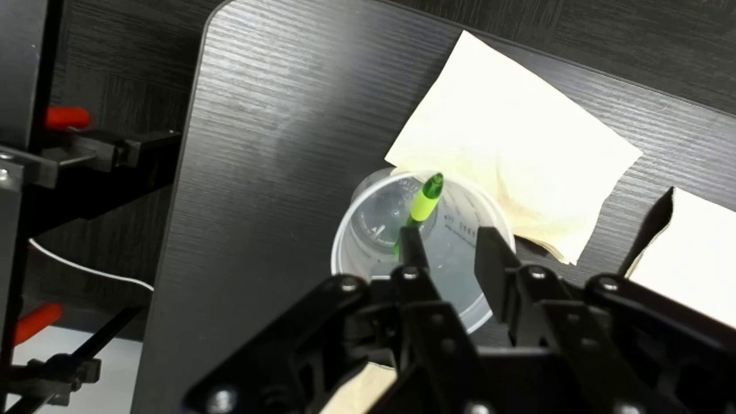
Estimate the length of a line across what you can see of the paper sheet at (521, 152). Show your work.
True size ≈ 16.0 cm
Edges: (425, 95), (603, 202)
Size in pixels = √((603 - 425)² + (202 - 95)²) = 208 px
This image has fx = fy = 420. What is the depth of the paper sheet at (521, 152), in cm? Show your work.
Depth = focal length × true size / size in pixels = 420 × 16.0 / 208 = 32.3 cm
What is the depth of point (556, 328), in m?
0.094
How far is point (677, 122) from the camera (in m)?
0.318
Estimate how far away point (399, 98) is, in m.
0.298
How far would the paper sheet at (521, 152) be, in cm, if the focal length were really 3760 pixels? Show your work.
Depth = focal length × true size / size in pixels = 3760 × 16.0 / 208 = 289.2 cm
